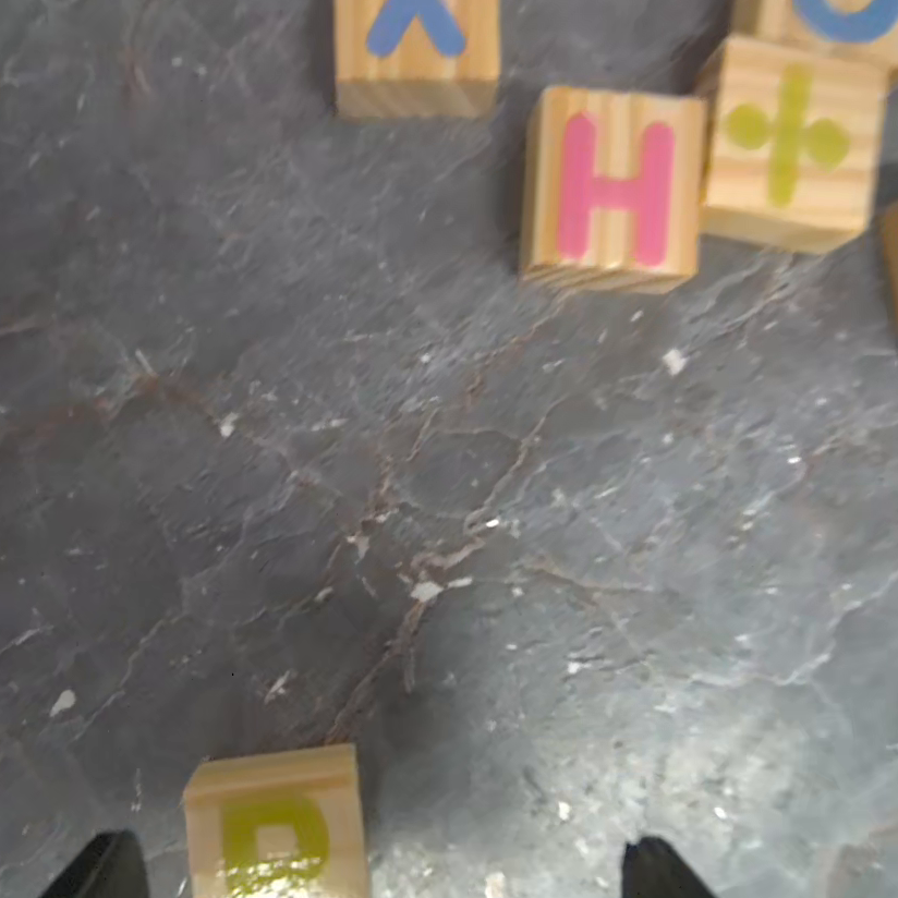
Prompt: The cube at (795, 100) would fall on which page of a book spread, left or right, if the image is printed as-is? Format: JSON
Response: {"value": "right"}

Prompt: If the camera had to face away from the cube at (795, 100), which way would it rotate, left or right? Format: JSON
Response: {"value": "left"}

